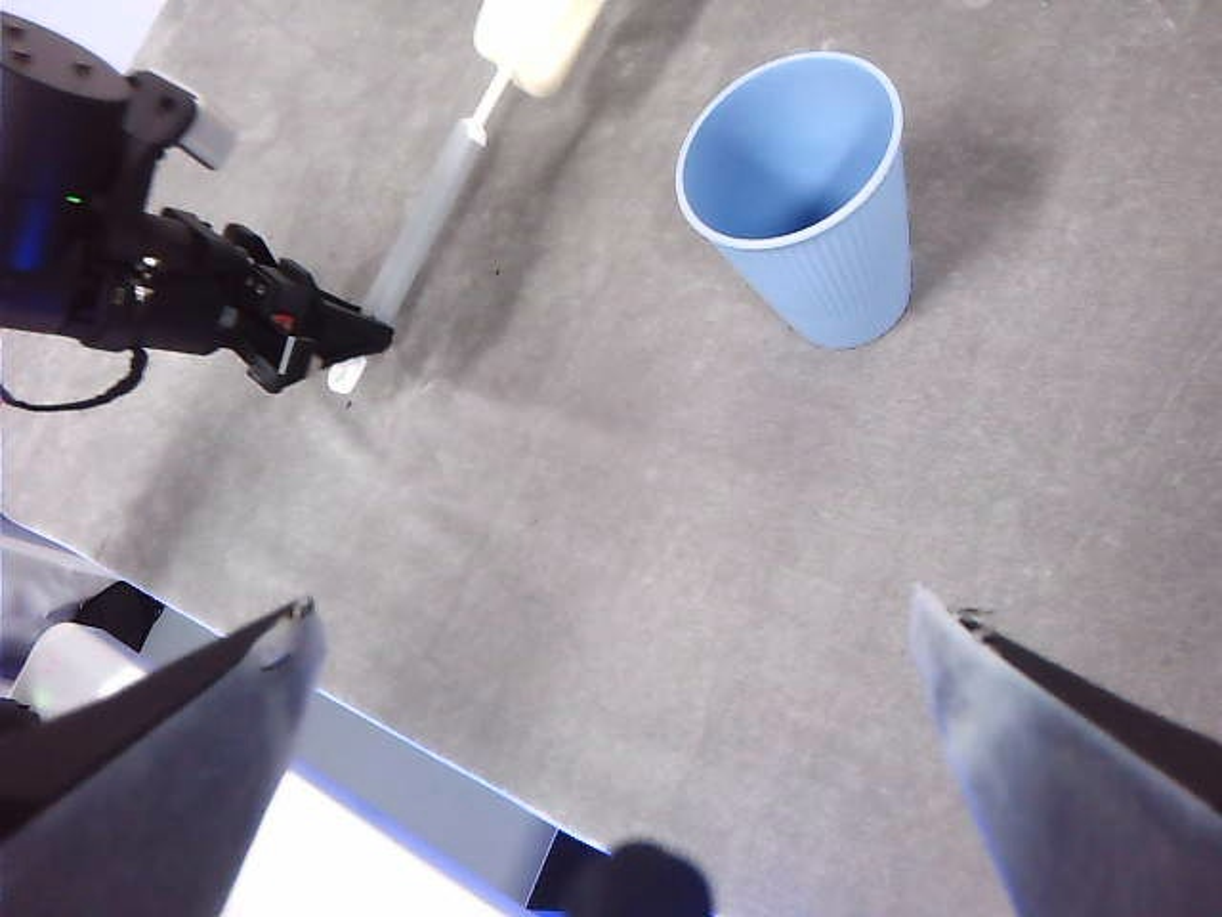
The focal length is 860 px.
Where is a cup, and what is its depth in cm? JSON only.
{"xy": [791, 161], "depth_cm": 36.5}
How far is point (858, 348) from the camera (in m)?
0.392
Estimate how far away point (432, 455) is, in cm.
48.1
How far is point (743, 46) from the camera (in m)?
0.485
